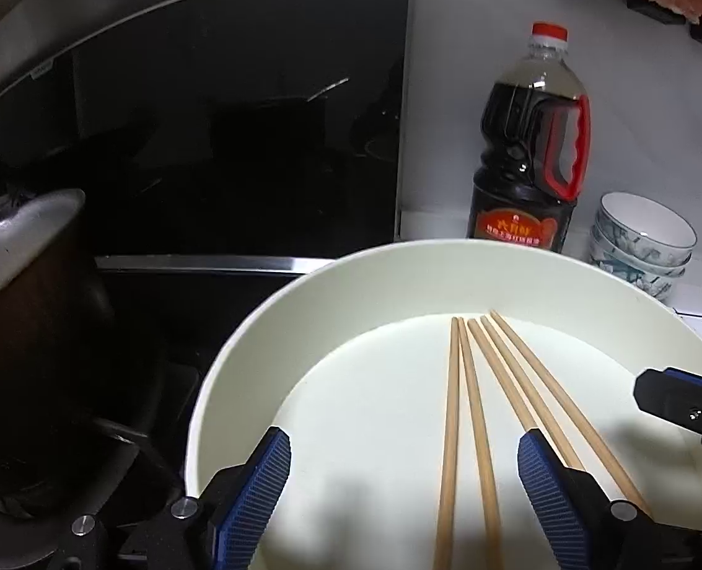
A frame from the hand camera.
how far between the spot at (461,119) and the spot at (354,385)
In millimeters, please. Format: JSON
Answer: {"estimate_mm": 302}
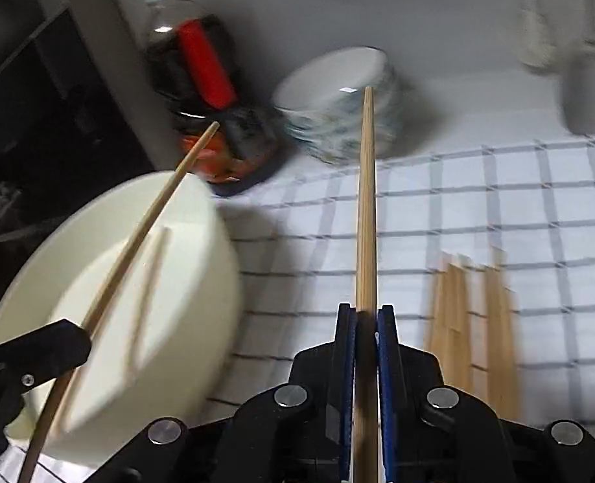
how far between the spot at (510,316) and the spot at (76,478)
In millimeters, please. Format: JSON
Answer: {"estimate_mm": 354}
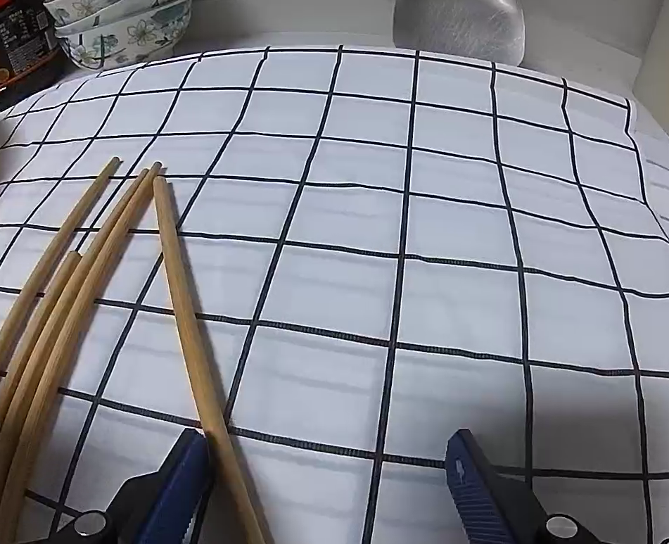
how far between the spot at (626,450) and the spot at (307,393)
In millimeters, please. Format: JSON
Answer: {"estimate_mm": 110}
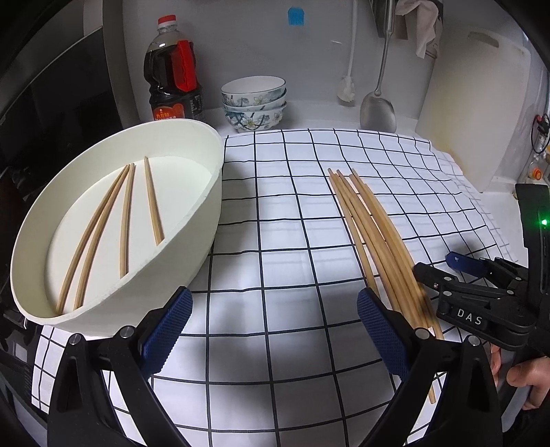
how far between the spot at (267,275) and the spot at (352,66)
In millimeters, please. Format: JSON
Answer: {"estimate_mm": 462}
